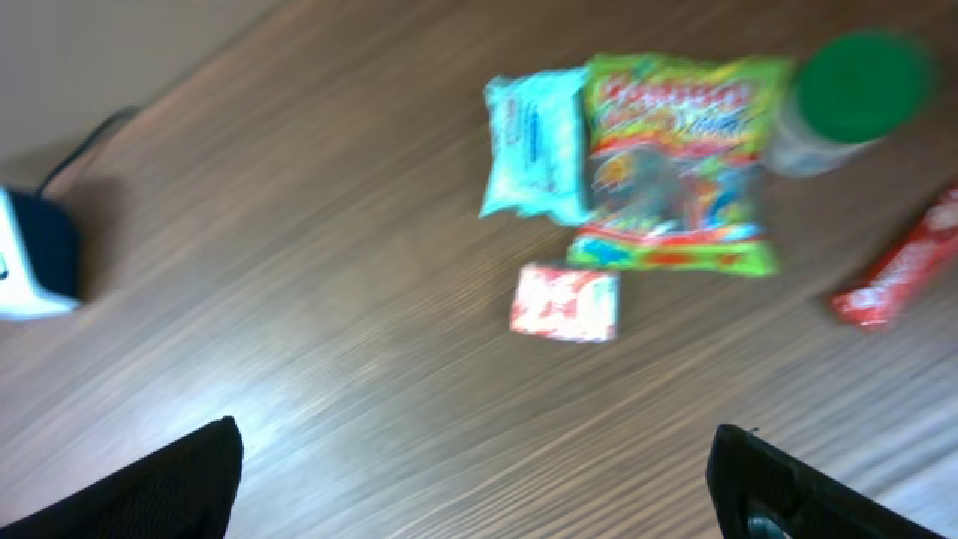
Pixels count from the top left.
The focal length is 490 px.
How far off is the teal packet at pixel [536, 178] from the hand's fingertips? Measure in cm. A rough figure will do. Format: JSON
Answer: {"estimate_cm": 32}
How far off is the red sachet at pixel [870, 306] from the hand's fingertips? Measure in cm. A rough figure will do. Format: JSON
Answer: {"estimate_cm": 38}
